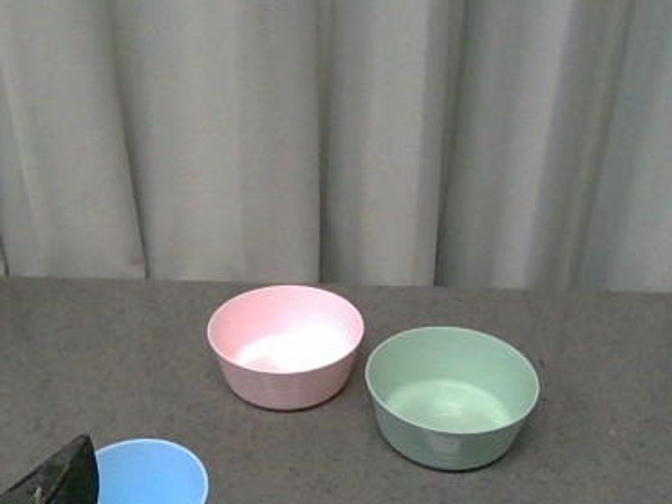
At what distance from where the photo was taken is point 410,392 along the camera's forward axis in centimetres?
54.1

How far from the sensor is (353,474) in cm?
47.6

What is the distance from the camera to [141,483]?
0.390m

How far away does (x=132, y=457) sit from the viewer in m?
0.384

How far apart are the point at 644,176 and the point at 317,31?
1.088 ft

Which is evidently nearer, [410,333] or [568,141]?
[410,333]

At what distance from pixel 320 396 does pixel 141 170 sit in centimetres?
28.7

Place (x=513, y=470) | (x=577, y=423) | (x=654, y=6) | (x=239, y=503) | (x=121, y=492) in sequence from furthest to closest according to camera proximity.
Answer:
(x=654, y=6) > (x=577, y=423) > (x=513, y=470) > (x=239, y=503) > (x=121, y=492)

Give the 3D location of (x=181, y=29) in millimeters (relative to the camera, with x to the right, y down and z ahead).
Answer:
(-127, -182, 598)

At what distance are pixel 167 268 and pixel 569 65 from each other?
0.417m

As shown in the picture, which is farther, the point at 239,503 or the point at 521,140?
the point at 521,140

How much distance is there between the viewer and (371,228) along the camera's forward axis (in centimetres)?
69.7

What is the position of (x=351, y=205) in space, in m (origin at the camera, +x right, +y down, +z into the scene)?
(0.014, -0.044, 0.697)

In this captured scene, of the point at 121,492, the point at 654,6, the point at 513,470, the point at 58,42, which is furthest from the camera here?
the point at 654,6

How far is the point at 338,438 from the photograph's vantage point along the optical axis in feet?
1.668

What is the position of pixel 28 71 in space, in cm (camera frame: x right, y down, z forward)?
(-25.2, -14.8, 59.0)

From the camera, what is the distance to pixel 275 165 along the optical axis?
2.122 ft

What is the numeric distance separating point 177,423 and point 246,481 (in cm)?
8.0

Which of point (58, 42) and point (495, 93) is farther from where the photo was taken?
point (495, 93)

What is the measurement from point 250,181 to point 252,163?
0.018 meters

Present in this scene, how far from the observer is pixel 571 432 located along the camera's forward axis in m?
0.517

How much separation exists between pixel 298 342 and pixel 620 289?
349 mm

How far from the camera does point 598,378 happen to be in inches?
22.66
